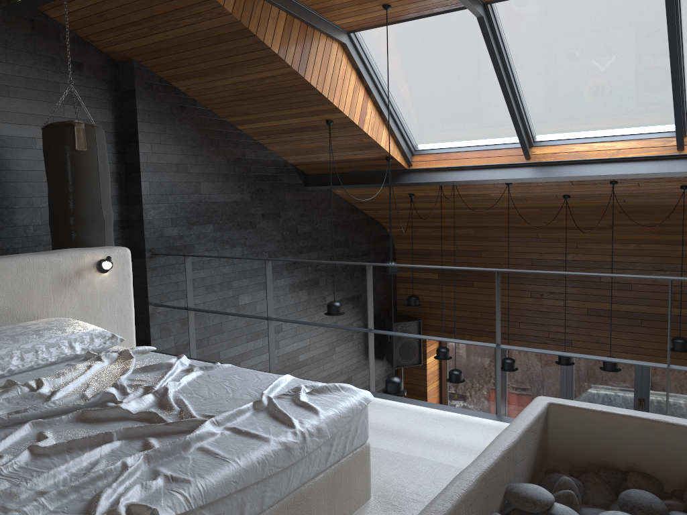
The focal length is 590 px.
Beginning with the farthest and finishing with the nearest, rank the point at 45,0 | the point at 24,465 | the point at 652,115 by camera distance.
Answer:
the point at 652,115, the point at 45,0, the point at 24,465

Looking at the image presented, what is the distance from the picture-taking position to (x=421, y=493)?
234cm

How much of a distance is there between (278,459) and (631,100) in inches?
184

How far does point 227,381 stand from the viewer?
2.46 metres

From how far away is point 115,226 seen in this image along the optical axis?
5.34m

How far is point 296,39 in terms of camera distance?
4.89m

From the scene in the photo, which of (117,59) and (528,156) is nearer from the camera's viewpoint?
(117,59)

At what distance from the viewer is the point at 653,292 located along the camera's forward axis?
23.9 ft

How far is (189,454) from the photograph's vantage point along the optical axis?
69.5 inches

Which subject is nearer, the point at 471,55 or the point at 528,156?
the point at 471,55

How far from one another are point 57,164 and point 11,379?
78.5 inches

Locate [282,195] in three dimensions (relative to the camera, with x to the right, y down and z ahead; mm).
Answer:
(-715, -708, 6927)

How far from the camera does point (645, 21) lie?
14.7ft

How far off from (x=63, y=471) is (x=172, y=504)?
370 mm

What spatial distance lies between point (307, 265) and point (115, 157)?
2782mm

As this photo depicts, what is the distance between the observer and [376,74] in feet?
19.1

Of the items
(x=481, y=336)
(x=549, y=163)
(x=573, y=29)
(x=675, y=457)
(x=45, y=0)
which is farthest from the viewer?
(x=481, y=336)

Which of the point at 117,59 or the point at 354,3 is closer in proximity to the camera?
the point at 354,3

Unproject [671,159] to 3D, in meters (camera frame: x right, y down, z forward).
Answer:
(2.84, -0.84, 5.15)

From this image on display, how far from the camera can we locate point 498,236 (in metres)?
8.13

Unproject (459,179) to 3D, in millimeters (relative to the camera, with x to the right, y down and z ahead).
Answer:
(1208, -803, 6212)

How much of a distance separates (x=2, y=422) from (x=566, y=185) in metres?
5.59

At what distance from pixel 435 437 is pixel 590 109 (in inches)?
138
